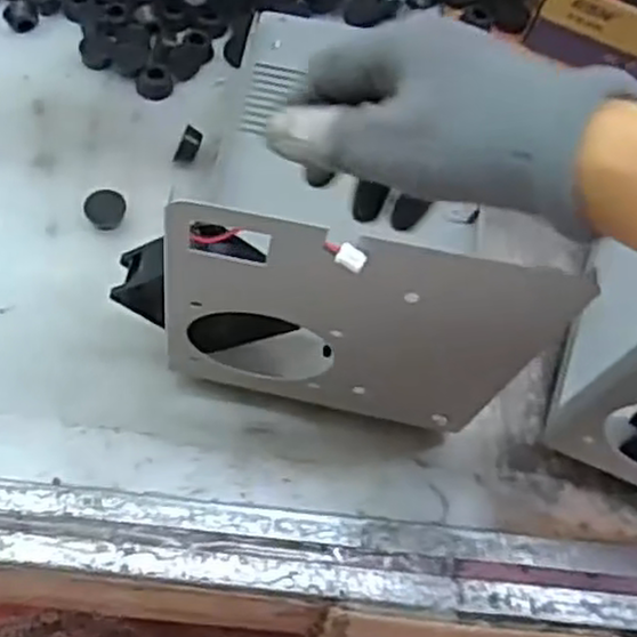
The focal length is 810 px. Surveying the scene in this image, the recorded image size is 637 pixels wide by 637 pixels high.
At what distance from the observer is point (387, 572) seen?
0.41 meters

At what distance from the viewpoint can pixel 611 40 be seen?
22.32 inches

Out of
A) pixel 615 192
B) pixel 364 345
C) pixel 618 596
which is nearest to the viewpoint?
pixel 615 192

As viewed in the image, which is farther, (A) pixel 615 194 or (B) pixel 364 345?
(B) pixel 364 345

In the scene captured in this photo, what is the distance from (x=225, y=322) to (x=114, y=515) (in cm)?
11.2

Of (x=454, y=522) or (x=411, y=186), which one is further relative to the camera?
(x=454, y=522)

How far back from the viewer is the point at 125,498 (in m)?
0.40

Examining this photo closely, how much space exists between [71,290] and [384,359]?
18.9 centimetres

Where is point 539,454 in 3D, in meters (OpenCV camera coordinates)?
(0.113, 0.071, 0.455)

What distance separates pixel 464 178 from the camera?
26.5cm

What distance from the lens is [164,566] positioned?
15.24 inches

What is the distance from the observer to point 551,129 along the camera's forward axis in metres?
0.25

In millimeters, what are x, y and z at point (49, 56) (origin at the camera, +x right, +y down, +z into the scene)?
(-183, -179, 525)

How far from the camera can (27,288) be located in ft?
1.46

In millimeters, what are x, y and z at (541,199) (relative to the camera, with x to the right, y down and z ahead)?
(66, -37, 260)

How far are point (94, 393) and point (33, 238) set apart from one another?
107 millimetres

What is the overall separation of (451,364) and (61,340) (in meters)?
0.21

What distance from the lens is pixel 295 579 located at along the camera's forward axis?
398 mm

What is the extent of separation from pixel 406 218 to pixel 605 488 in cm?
20.0

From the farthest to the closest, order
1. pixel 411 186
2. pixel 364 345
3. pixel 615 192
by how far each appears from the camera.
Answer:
pixel 364 345 → pixel 411 186 → pixel 615 192

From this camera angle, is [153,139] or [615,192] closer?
[615,192]

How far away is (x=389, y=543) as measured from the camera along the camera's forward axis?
1.360 ft

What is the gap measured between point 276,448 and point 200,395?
0.160 feet
